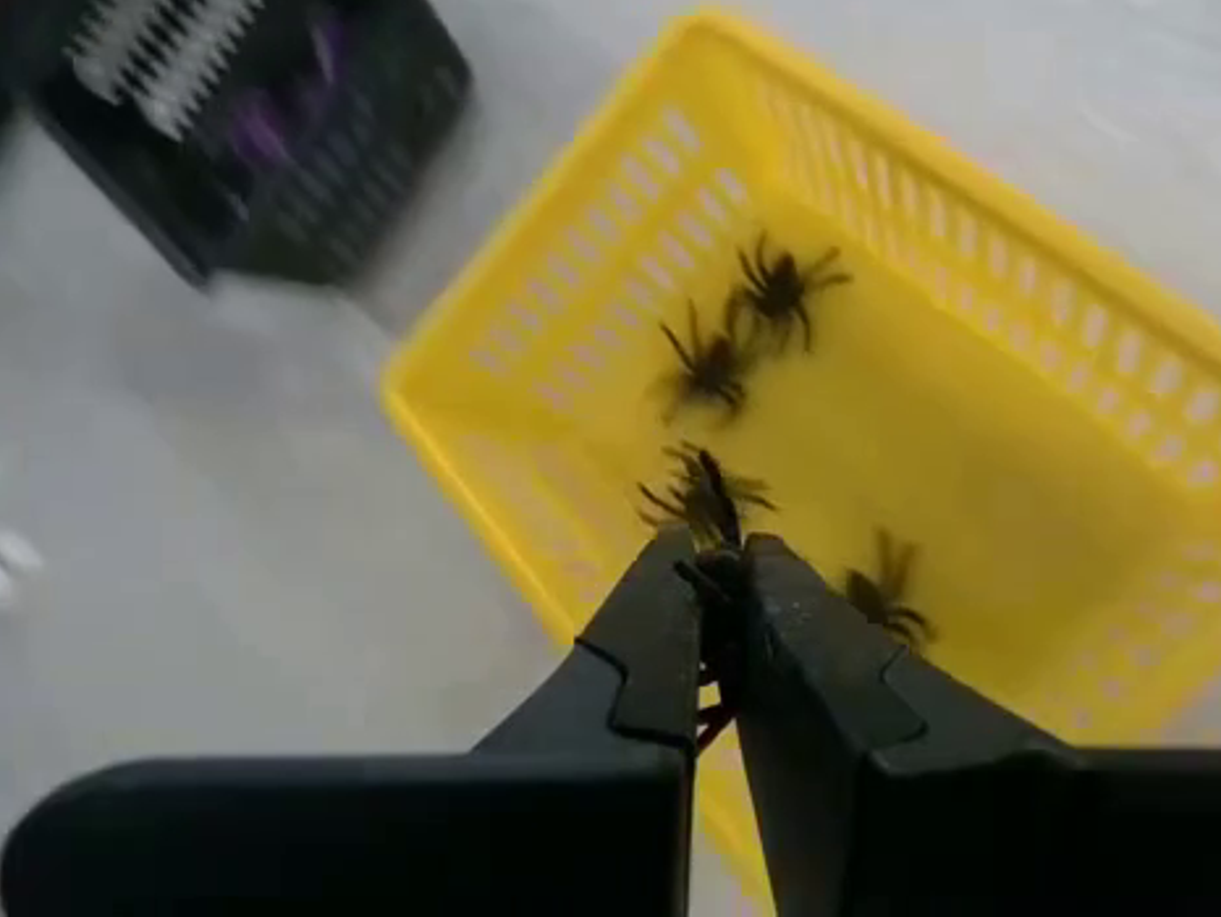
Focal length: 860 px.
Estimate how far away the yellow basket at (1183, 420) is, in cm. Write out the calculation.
Actual span ≈ 15.4 cm
Edges: (500, 226), (1197, 687)
Span in pixels = √((1197 - 500)² + (687 - 226)²) = 836 px
Distance = focal length · actual span / span in pixels = 860 · 15.4 / 836 = 15.8 cm
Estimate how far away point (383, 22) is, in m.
0.234
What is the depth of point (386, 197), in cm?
27.3
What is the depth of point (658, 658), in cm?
7.3
